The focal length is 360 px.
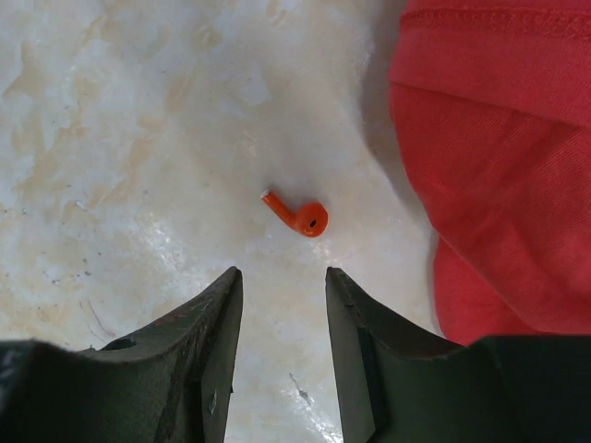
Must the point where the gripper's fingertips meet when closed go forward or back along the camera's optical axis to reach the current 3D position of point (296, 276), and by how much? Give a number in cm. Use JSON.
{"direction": "forward", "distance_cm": 3.8}

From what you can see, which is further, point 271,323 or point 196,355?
point 271,323

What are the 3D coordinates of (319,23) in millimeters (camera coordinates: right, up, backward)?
(10, 81, -144)

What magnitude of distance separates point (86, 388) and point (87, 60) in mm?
160

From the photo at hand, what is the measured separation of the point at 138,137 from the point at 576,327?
0.595 feet

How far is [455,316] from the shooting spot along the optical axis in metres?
0.174

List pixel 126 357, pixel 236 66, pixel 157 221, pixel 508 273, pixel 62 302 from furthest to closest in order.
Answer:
pixel 62 302
pixel 157 221
pixel 236 66
pixel 508 273
pixel 126 357

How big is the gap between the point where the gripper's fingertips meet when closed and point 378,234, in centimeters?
5.4

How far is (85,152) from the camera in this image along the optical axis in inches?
6.67

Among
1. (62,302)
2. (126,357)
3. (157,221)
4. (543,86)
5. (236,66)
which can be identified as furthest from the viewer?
(62,302)

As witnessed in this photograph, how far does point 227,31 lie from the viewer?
14.7cm

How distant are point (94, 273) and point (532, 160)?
0.664 feet

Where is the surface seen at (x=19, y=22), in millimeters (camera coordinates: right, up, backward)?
(-116, 85, -151)

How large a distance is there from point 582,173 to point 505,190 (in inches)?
0.78

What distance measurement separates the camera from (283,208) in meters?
0.170

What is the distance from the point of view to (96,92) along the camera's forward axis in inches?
6.27

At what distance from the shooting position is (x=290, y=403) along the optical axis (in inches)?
8.66

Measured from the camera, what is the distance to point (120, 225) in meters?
0.182

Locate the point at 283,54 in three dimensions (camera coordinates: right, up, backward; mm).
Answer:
(-5, 70, -149)

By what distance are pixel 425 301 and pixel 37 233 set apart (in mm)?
206

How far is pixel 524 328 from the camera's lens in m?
0.152

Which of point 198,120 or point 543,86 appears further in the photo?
point 198,120

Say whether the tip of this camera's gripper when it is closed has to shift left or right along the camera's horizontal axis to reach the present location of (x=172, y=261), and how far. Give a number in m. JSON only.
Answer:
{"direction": "left", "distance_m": 0.060}

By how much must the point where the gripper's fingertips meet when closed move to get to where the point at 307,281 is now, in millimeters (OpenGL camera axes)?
(10, -9, -39)

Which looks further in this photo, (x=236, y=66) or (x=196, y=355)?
(x=236, y=66)

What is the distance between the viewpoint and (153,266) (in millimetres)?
190

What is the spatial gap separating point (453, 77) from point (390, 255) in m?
0.099
